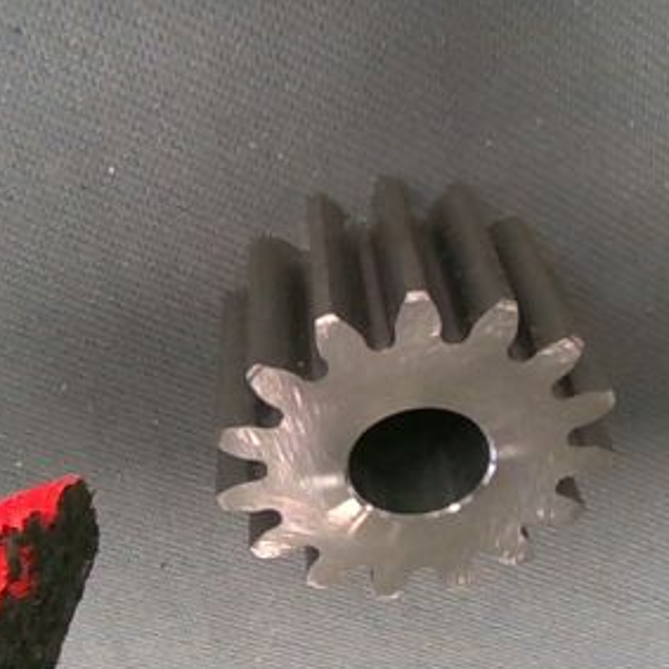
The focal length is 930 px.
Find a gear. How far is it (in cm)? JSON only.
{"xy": [412, 395], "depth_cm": 9.1}
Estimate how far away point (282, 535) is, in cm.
9.9
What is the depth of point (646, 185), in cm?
11.1
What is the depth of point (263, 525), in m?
0.100
